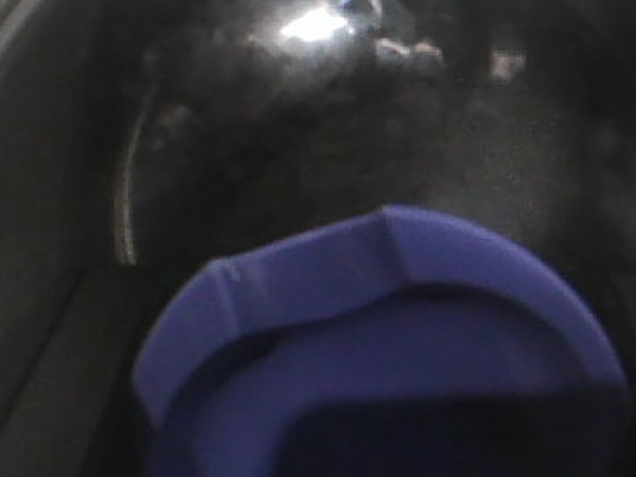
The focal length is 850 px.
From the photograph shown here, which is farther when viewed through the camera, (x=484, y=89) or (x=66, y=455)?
(x=484, y=89)

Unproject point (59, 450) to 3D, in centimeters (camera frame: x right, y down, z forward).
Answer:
(-2.4, 1.9, 8.4)

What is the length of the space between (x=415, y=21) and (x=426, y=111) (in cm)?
1.8

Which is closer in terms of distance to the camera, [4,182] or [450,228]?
[450,228]

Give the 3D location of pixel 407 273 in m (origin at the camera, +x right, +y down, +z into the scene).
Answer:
(0.009, 0.004, 0.089)

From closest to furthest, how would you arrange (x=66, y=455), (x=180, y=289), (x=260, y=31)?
1. (x=66, y=455)
2. (x=180, y=289)
3. (x=260, y=31)

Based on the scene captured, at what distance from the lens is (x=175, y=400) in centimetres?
9.6

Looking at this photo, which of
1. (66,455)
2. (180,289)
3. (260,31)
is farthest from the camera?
(260,31)

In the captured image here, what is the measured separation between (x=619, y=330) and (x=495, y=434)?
21 mm

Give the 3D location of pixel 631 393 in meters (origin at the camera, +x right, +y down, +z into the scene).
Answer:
(0.034, 0.017, 0.093)

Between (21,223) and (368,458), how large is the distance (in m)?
0.101

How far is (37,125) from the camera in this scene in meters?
0.165

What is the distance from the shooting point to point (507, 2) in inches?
6.19

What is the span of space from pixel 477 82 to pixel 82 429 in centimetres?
10.6

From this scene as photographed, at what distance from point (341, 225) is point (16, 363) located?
0.119 ft

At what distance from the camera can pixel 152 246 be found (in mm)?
187

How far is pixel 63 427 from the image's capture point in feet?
0.282

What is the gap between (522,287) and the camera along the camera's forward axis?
0.089 m

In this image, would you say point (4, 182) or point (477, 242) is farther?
point (4, 182)

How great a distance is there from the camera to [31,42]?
0.501 feet

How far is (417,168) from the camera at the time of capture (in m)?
0.167

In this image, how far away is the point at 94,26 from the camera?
0.158m

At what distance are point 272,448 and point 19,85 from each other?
0.305ft
